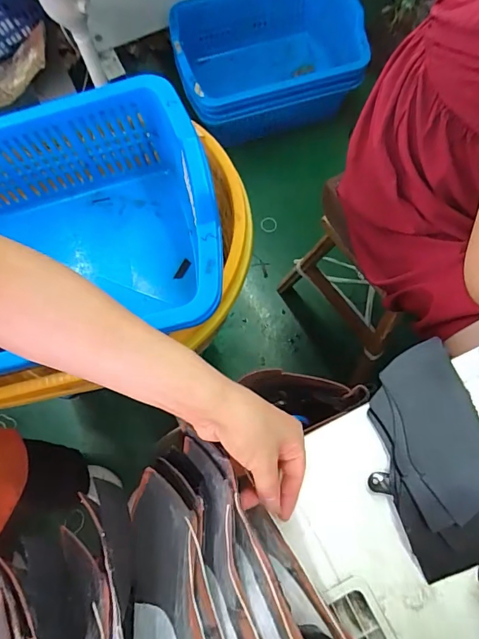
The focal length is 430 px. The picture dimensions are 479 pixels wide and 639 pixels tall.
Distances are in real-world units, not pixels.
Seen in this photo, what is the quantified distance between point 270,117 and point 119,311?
1157 mm

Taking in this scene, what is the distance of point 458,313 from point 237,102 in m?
0.918

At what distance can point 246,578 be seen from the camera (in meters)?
0.328

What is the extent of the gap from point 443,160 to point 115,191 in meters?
0.556

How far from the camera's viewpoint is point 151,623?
32.6 cm

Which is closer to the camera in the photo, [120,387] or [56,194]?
[120,387]

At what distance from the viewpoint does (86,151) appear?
75.4 centimetres

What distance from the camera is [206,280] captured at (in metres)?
0.568

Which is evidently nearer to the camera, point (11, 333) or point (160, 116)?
point (11, 333)

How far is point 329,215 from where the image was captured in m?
0.804

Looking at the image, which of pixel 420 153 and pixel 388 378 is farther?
pixel 420 153

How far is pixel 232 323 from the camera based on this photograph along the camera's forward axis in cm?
124.8

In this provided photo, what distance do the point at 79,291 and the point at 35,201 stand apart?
618 mm

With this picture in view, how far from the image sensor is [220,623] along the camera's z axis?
313mm

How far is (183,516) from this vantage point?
1.144 ft

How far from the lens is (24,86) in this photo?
3.833ft

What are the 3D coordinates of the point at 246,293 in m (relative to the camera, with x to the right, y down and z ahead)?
(0.019, -0.075, 1.266)

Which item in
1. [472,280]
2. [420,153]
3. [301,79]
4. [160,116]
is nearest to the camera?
[472,280]

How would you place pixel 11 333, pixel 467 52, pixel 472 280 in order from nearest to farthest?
pixel 11 333 → pixel 472 280 → pixel 467 52

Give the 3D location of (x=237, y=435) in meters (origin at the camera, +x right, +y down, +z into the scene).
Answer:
(-0.002, 0.087, 0.315)

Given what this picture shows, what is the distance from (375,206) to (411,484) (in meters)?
0.417

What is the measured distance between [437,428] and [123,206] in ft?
2.129

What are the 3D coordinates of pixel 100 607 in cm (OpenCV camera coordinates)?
(-10.3, 21.3, 30.8)
